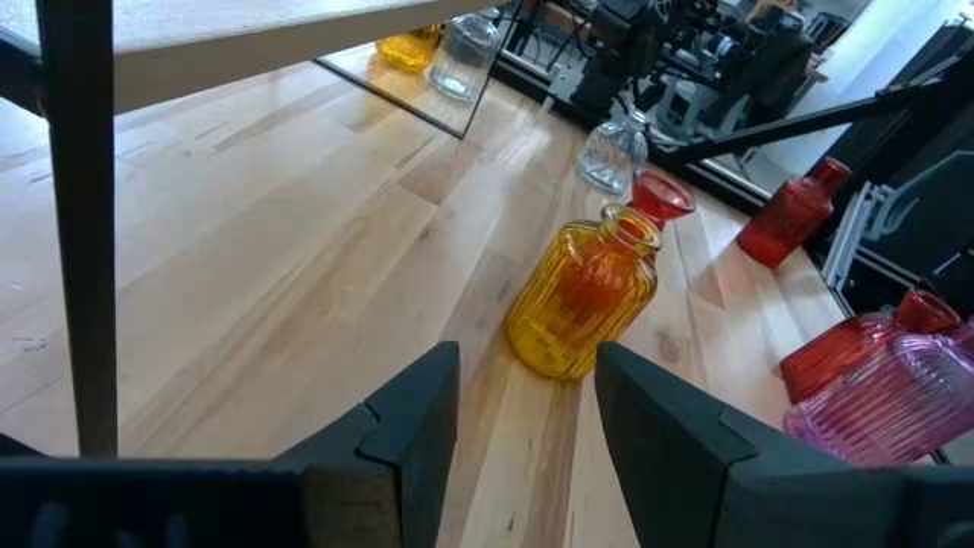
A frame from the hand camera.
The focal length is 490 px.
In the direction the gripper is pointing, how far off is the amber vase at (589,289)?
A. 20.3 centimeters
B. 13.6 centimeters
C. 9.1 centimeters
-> B
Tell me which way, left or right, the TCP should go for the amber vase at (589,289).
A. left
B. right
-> B
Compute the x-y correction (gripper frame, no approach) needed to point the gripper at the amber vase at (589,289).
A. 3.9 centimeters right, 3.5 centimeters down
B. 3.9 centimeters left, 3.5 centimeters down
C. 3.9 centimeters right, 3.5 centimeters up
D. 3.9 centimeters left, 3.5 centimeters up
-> A
